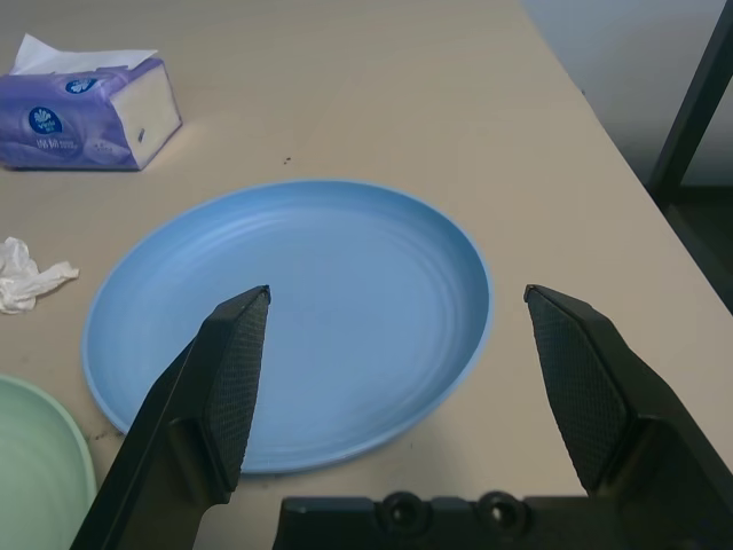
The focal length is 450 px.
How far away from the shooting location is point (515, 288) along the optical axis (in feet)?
0.846

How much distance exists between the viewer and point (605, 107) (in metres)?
1.070

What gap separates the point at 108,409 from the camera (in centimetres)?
18.2

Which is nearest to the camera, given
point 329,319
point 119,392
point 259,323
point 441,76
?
point 259,323

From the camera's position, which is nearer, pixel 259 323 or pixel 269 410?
pixel 259 323

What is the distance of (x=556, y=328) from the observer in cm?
10.9

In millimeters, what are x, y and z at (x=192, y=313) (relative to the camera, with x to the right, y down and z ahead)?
(-92, 21, 247)

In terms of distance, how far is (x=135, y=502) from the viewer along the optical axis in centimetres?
6.5

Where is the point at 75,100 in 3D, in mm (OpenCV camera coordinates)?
(-217, -133, 338)

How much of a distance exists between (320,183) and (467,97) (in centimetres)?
24.5

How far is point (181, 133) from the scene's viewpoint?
434 millimetres

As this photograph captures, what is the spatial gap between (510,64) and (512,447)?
0.479 metres

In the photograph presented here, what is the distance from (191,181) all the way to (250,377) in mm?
303

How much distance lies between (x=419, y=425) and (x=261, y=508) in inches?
2.90

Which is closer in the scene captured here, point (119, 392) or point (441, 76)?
point (119, 392)

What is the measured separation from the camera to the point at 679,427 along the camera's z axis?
73mm

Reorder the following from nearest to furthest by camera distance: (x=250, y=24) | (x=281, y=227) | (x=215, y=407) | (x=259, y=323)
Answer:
(x=215, y=407)
(x=259, y=323)
(x=281, y=227)
(x=250, y=24)

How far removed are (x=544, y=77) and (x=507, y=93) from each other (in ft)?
0.204

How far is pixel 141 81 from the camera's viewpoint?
1.206 feet

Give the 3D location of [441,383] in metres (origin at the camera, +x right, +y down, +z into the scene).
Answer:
(0.036, 0.048, 0.202)

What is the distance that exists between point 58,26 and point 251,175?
0.698 m

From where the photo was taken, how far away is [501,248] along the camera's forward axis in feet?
0.936

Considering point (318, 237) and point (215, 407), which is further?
point (318, 237)
